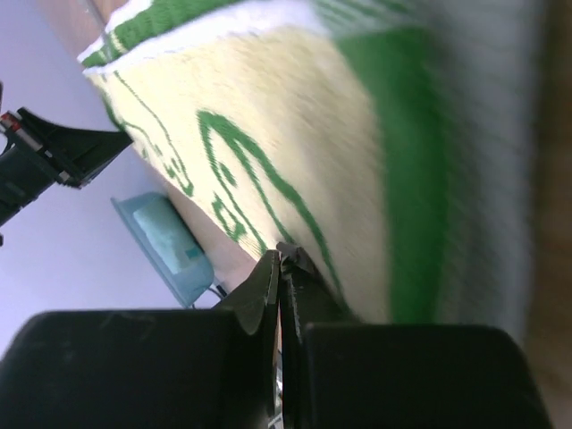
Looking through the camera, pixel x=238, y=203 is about 0.176 m away.
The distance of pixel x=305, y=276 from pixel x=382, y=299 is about 0.025 m.
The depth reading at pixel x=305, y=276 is 0.110 m.
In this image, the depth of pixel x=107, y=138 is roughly 0.438 m.
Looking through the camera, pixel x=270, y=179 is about 0.119 m away.
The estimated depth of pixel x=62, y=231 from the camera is 0.787 m.
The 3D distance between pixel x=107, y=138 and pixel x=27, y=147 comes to 0.085 m.
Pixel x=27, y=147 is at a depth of 0.384 m.
